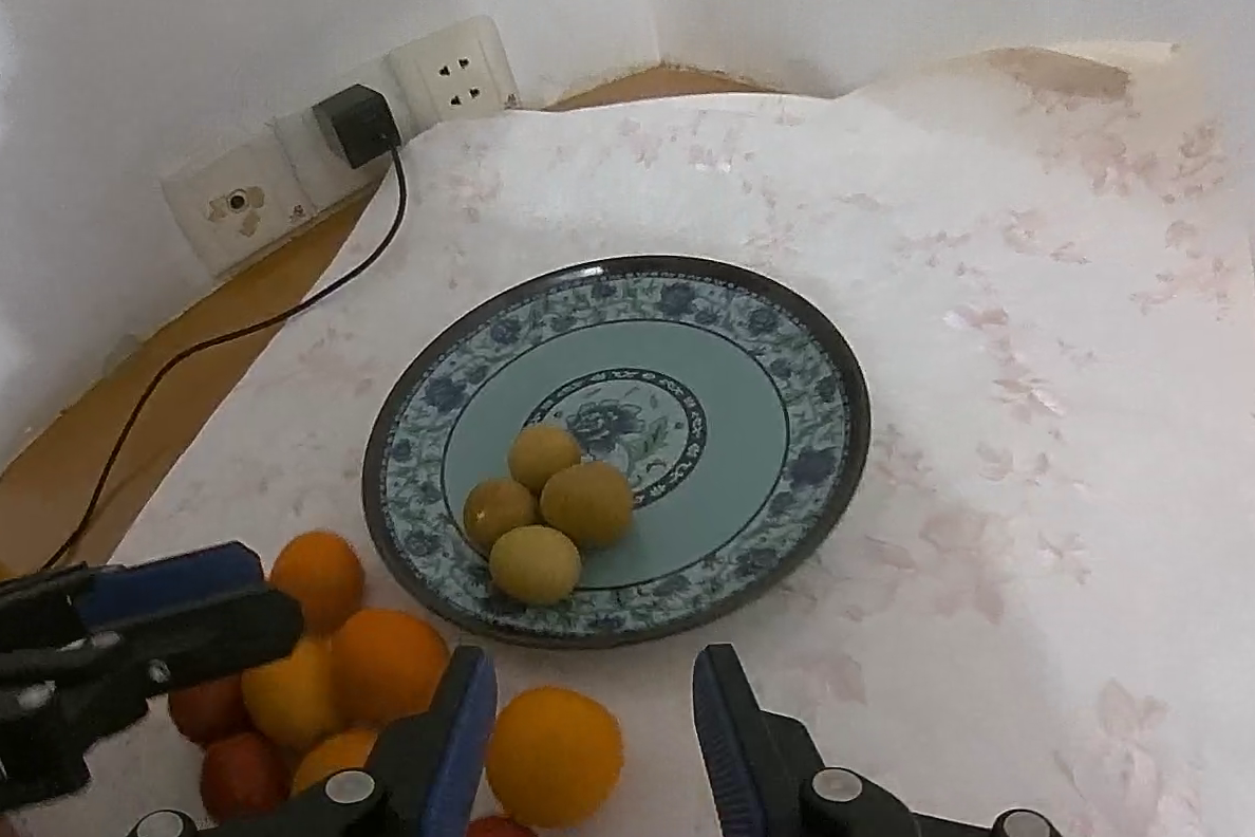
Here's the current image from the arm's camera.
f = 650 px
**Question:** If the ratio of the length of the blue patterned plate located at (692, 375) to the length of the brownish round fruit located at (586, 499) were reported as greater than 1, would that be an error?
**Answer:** no

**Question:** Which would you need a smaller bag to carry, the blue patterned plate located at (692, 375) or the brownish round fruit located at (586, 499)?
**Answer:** the brownish round fruit

